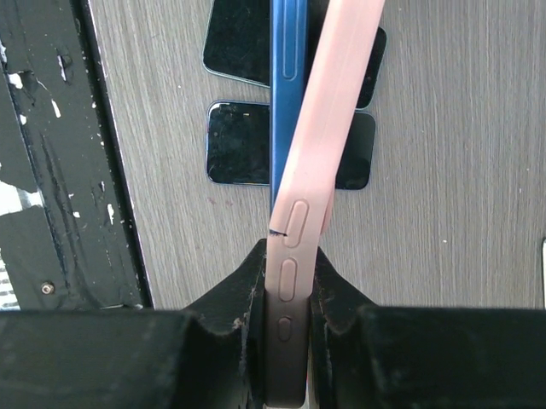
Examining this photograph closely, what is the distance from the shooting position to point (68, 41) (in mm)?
300

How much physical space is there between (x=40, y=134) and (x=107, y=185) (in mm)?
65

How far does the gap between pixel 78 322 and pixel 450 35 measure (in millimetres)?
368

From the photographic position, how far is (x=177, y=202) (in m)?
0.335

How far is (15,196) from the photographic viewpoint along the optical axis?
0.322 meters

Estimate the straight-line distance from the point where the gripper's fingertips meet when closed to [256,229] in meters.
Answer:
0.197

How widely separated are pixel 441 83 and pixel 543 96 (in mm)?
105

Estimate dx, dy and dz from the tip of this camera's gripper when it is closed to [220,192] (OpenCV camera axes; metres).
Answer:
(-0.053, -0.028, 0.185)

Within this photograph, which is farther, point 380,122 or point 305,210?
point 380,122

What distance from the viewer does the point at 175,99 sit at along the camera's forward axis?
1.032 feet

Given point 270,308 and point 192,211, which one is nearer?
point 270,308

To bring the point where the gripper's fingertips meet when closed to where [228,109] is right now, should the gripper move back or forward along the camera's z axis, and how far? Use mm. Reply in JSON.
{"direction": "forward", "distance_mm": 161}

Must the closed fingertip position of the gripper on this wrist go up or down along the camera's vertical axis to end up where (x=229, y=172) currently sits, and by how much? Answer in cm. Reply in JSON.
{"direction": "up", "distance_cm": 4.5}

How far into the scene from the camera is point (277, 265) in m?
0.088

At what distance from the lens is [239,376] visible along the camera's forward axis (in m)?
0.061

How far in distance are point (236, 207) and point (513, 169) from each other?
0.895 ft

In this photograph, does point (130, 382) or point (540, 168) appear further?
point (540, 168)

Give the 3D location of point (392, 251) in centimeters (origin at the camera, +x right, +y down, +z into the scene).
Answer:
(11.9, 4.7, 36.0)

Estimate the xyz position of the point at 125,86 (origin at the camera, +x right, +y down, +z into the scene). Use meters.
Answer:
(-0.121, -0.097, 0.310)

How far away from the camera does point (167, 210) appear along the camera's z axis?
336mm

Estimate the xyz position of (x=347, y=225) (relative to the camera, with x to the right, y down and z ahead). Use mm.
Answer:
(72, 20, 350)

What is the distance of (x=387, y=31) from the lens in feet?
1.022

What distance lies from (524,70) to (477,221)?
0.148 m

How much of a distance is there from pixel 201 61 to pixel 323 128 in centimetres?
25.8

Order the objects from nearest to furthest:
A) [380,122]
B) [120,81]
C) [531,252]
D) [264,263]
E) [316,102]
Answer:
[316,102] < [264,263] < [120,81] < [380,122] < [531,252]

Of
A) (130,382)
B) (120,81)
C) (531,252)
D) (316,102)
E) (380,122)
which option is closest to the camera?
(130,382)

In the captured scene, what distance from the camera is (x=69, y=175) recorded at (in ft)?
1.059
